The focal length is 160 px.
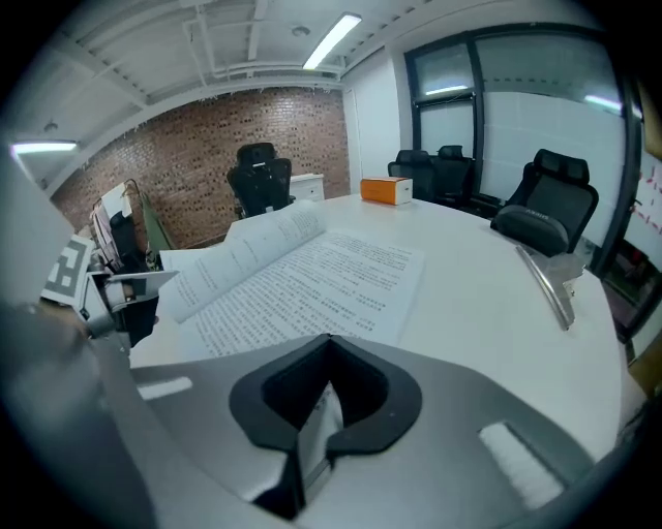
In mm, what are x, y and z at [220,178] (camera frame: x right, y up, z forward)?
(-1775, 1268, 2029)

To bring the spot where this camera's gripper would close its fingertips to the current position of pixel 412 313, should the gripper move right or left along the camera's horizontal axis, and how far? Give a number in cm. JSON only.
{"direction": "right", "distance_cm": 7.7}

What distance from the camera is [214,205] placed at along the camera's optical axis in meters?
2.158

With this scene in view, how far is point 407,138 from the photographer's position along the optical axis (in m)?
1.720

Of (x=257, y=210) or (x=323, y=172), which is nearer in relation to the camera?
(x=257, y=210)

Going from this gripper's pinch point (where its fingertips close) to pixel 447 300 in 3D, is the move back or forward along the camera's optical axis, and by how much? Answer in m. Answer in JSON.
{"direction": "forward", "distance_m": 0.022}

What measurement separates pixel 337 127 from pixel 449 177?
2.224 metres

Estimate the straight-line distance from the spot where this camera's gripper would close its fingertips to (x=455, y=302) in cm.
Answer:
12.8

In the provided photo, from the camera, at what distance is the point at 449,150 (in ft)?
4.339

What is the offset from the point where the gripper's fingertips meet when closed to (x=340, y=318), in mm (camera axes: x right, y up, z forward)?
(15, 0, 21)

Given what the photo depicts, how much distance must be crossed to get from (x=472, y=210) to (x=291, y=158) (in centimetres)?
272.2

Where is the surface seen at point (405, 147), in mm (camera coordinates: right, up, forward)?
(1031, 1530, 1778)

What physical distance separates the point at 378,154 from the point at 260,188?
196.0cm

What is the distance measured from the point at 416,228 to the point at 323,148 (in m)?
3.026

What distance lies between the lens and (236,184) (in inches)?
40.67

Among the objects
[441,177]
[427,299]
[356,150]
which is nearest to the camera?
[427,299]

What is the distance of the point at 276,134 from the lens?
2.112 metres

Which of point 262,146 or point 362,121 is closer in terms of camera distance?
point 262,146

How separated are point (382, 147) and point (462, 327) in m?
2.654

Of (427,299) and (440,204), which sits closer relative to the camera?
(427,299)

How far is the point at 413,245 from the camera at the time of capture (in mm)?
222

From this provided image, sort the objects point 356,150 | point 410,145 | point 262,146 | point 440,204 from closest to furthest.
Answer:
1. point 262,146
2. point 440,204
3. point 410,145
4. point 356,150

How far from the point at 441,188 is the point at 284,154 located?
7.987ft

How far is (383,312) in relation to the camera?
5.03 inches

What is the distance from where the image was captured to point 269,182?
1154mm

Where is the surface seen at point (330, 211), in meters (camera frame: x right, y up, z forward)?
(-0.003, 0.130, 0.429)

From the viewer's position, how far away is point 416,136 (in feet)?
5.637
